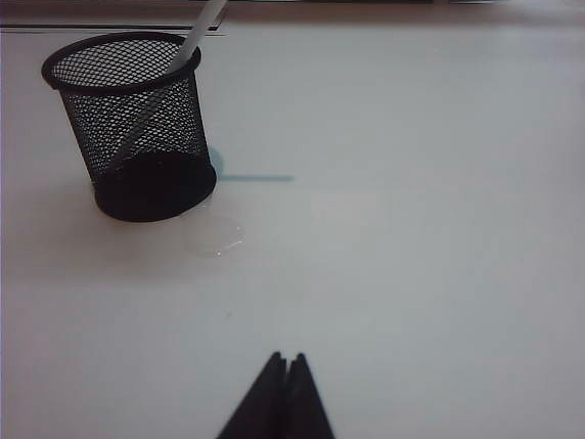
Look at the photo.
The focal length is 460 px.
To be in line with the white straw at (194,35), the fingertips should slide 2.9 in left.
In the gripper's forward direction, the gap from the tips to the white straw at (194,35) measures 8.3 in.
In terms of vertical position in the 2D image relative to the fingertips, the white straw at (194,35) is further up.
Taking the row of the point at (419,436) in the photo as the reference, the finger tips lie above it.
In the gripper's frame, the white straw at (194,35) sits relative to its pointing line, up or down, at 0.7 in up.
